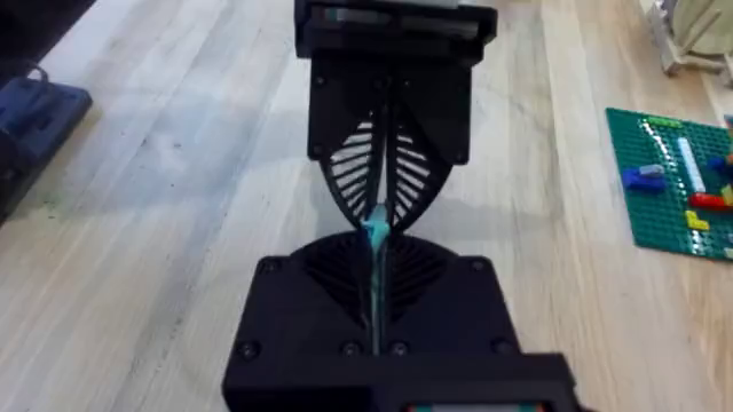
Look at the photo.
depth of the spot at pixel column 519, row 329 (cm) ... 30.1
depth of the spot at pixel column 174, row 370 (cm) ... 26.4
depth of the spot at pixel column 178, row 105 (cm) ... 38.3
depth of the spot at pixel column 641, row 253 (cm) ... 34.7
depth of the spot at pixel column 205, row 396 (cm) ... 25.8
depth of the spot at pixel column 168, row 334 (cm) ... 27.6
